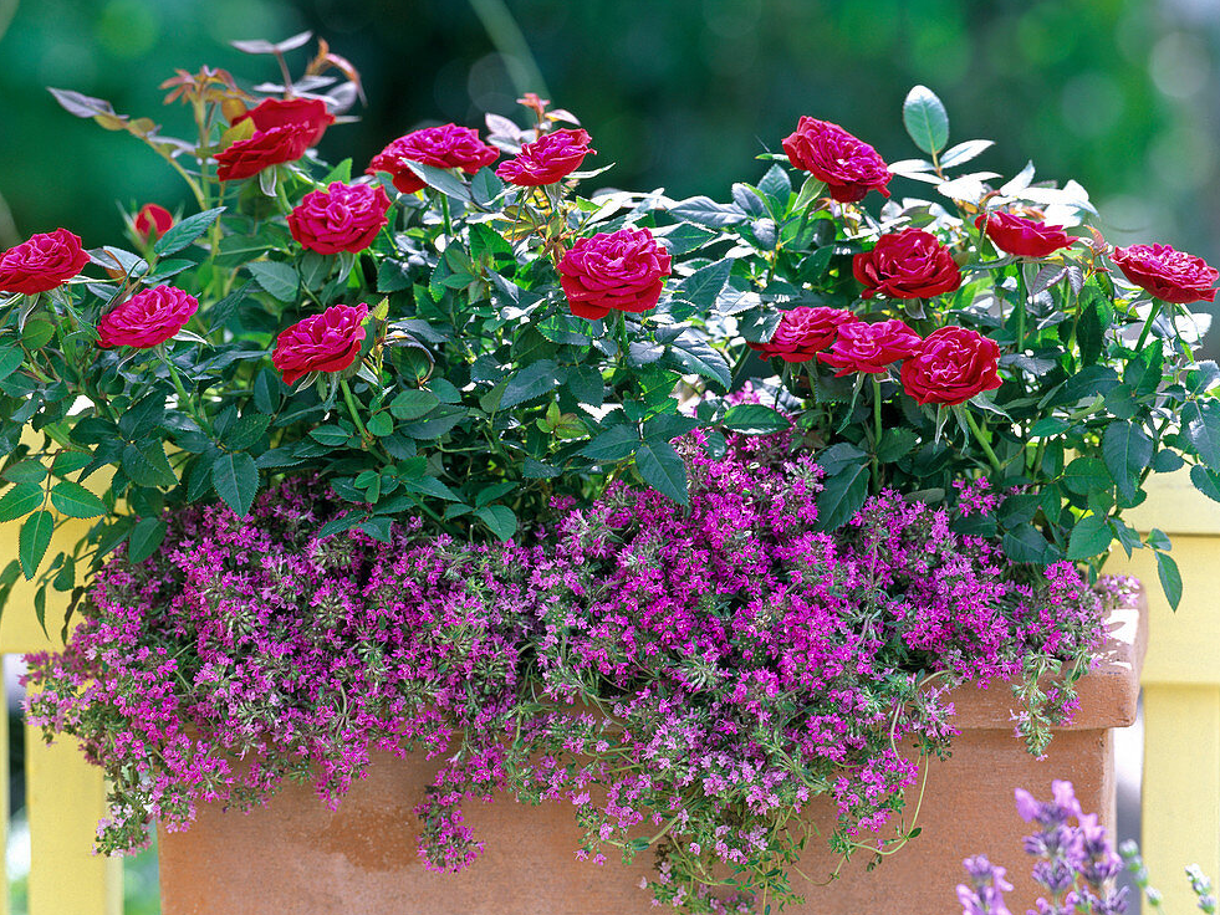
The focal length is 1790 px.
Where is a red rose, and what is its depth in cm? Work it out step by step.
Location: (432, 153)
Endpoints: (366, 169), (490, 146)
Span in the image = √((490 - 366)² + (169 - 146)²) = 126 px
Physical span ≈ 6.1 cm
Depth = focal length × physical span / span in the image = 1790 × 6.1 / 126 = 86.7 cm
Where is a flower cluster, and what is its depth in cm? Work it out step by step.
Location: (563, 663)
Endpoints: (30, 680), (1088, 647)
Span in the image = √((1088 - 30)² + (680 - 647)²) = 1059 px
Physical span ≈ 49.3 cm
Depth = focal length × physical span / span in the image = 1790 × 49.3 / 1059 = 83.3 cm
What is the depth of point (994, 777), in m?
0.862
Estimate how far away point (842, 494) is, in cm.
84.1
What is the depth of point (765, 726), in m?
0.804
